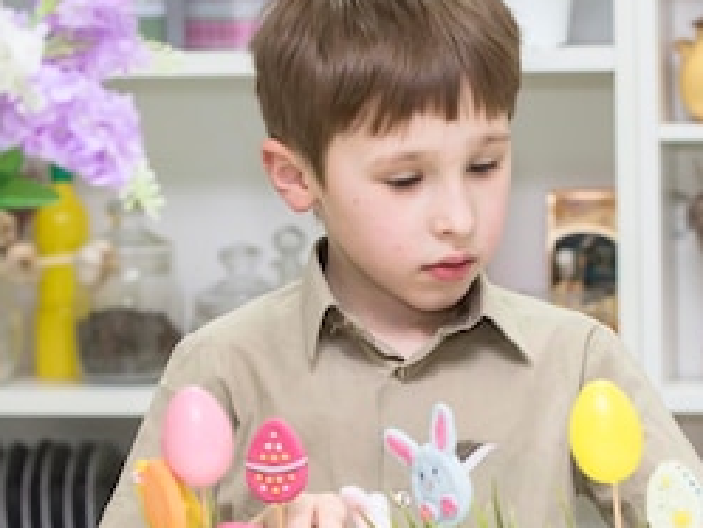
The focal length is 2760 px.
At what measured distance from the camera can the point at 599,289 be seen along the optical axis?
3076mm

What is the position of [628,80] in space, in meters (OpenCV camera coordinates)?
(0.30, -0.20, 2.96)

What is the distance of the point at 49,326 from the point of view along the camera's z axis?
10.5ft

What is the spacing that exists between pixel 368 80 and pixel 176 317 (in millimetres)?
1415

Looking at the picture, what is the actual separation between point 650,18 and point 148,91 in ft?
2.23

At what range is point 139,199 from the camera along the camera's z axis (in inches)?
50.8

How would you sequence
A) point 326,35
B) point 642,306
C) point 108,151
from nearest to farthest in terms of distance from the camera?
point 108,151 < point 326,35 < point 642,306

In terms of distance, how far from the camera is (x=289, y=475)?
1.47 m

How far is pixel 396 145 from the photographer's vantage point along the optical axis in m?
1.78

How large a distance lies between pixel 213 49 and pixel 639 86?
497 millimetres

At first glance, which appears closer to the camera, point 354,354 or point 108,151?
point 108,151

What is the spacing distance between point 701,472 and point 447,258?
0.21 metres

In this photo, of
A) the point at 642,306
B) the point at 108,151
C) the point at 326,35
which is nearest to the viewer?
the point at 108,151

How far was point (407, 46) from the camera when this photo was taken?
1.79 meters

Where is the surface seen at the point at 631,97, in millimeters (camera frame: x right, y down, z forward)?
(299, -178, 2958)

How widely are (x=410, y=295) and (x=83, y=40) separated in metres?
0.59

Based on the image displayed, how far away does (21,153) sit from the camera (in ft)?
4.29

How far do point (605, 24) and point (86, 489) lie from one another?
2.68ft

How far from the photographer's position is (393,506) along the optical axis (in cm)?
161

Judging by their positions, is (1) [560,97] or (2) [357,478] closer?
(2) [357,478]

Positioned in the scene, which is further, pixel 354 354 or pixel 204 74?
pixel 204 74

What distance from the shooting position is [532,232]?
328cm

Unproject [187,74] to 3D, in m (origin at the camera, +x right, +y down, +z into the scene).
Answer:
(-0.18, -0.21, 3.10)
